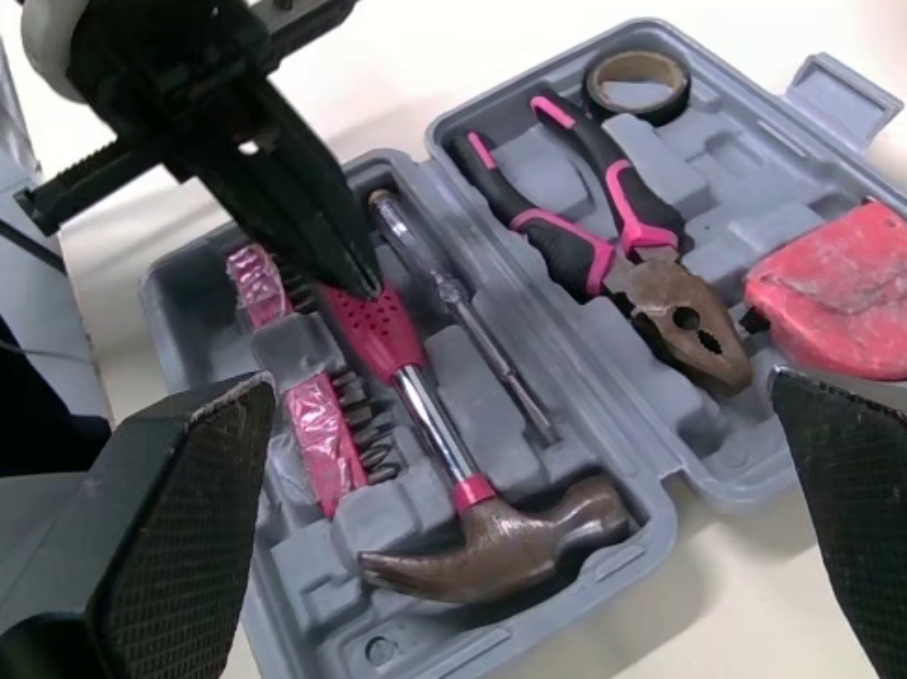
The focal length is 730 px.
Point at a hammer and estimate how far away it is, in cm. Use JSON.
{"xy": [514, 549], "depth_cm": 19.9}
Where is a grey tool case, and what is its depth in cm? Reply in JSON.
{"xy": [753, 166], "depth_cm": 27.1}
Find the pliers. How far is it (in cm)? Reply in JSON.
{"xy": [678, 315], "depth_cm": 23.6}
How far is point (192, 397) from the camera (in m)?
0.086
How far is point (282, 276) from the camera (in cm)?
28.0
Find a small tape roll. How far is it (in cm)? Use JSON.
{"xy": [641, 69], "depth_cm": 31.3}
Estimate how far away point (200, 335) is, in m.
0.282
